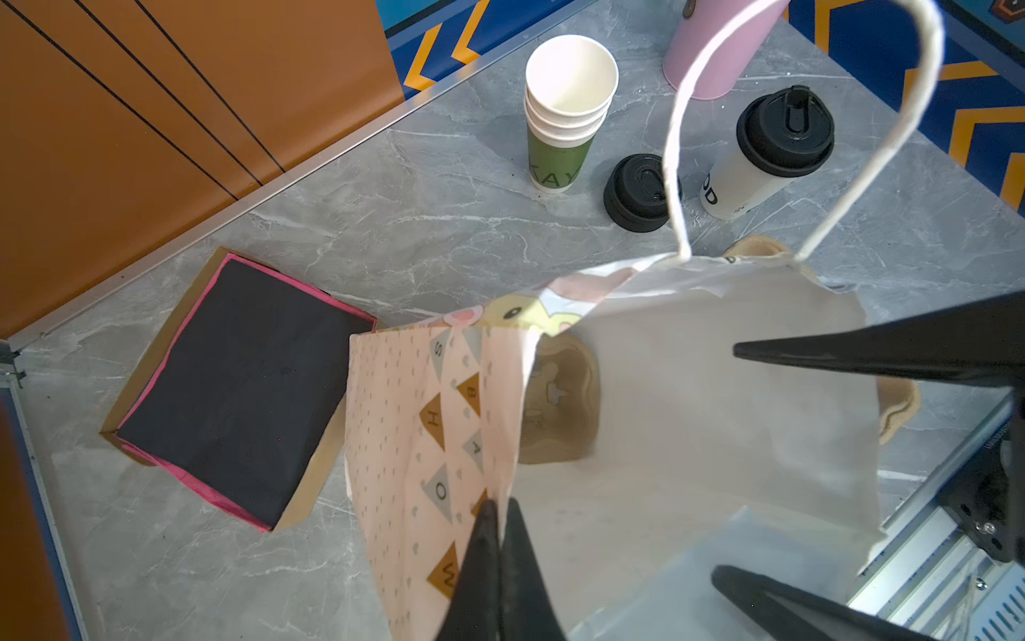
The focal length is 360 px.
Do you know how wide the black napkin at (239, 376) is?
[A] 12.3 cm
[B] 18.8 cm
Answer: B
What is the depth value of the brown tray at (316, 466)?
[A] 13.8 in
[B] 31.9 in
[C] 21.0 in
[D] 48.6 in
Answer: A
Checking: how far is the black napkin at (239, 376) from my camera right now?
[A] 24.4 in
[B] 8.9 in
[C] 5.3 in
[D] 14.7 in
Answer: D
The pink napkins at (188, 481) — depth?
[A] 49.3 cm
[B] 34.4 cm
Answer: B
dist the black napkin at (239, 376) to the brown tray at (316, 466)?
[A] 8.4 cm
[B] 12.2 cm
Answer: B
